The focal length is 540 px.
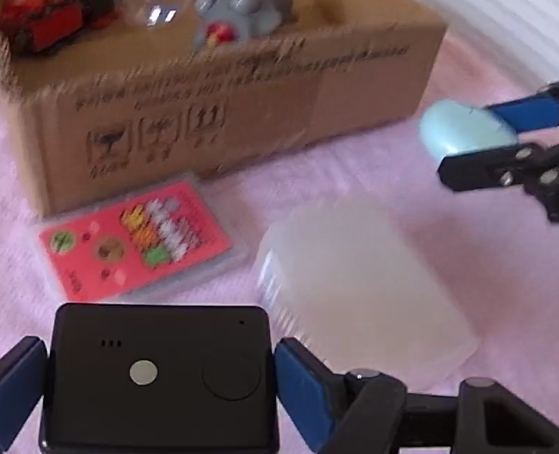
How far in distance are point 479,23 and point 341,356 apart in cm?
60.2

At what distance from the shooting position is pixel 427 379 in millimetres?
188

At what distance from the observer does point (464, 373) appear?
0.763 ft

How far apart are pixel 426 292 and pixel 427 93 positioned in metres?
0.224

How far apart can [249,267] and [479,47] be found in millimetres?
557

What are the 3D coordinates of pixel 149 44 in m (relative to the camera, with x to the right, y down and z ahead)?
(-0.080, -0.118, 0.322)

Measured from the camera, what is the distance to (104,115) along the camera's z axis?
0.686 ft

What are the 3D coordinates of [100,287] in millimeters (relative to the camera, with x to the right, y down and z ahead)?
(-74, 26, 213)

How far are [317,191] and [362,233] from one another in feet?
0.241

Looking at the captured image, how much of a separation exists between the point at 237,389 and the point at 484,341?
0.158 m

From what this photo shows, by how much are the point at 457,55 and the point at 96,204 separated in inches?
13.48

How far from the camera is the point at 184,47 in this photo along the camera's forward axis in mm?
329

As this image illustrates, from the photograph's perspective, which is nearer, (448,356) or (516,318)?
(448,356)

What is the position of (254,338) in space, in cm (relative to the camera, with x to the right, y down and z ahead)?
(-0.6, 3.1, 14.8)

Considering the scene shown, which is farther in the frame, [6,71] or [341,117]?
[341,117]

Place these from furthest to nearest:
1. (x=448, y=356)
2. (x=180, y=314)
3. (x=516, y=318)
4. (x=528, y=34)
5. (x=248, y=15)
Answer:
(x=528, y=34) → (x=248, y=15) → (x=516, y=318) → (x=448, y=356) → (x=180, y=314)

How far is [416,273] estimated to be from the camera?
8.37 inches

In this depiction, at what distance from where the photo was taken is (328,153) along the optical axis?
1.029ft

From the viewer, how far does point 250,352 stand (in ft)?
0.473

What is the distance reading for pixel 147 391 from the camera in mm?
132

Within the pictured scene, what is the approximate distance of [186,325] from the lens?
0.147m

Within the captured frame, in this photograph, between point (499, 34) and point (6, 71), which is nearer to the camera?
point (6, 71)

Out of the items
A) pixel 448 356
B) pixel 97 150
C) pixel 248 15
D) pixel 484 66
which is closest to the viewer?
pixel 448 356
